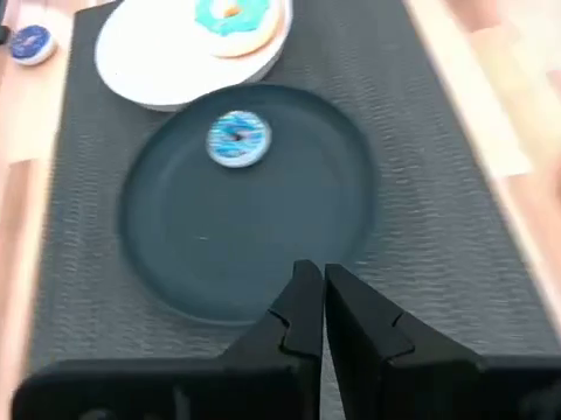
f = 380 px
Which sits in front relative to the camera, the small teal sprinkled donut near (239,139) or the white plate near (160,69)?

the small teal sprinkled donut

How wide does the small teal sprinkled donut near (239,139) measure?

about 5.1 centimeters

How far is the black plate near (220,223) from me, looking through this camera?

about 28.8 centimeters

Determine the distance from the small teal sprinkled donut near (239,139) to the white plate near (160,69).

about 14.0 centimeters

